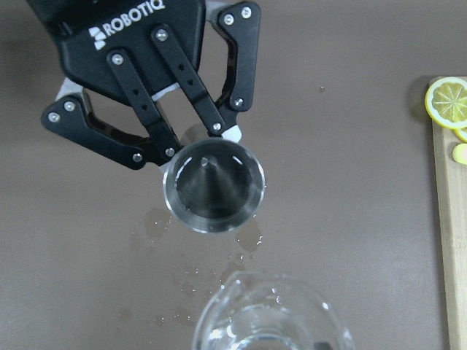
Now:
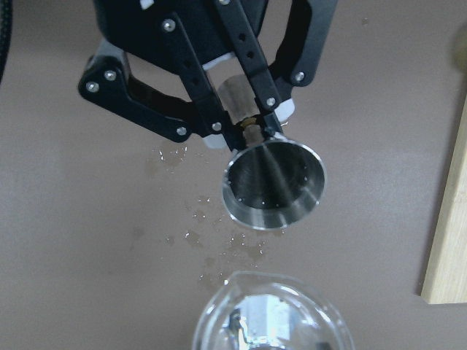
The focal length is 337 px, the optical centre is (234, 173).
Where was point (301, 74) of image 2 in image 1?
[240, 100]
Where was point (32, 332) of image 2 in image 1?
out of view
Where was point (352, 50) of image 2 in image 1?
[315, 114]
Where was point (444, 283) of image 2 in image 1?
out of view
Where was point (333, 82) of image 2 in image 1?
[304, 143]
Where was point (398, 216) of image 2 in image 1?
[400, 272]
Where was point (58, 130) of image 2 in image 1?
[46, 211]
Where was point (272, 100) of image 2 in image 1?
[218, 125]
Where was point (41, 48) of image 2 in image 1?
[36, 138]
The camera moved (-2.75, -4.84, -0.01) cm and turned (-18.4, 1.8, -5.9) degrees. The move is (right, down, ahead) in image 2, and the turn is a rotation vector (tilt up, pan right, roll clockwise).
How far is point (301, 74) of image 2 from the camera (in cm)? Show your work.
Match in image 1: (240, 100)
Lens distortion: small
Without the rotation = (240, 100) rotated by (18.4, -1.8, 5.9) degrees = (244, -26)
Parallax in y = -26 - 74 = -100 px
Pixels from centre = -26 - 173 = -199 px
Depth = (focal length · move down - pixels from centre · move ahead) / parallax = (337 · (-4.84) - (-199) · (-0.01)) / (-100) = (-1631.08 - 1.99) / (-100) = -1633.07 / (-100) = 16.3 cm
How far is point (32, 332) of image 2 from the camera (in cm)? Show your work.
Match in image 1: out of view, so can't triangulate
Depth ≈ 38.3 cm
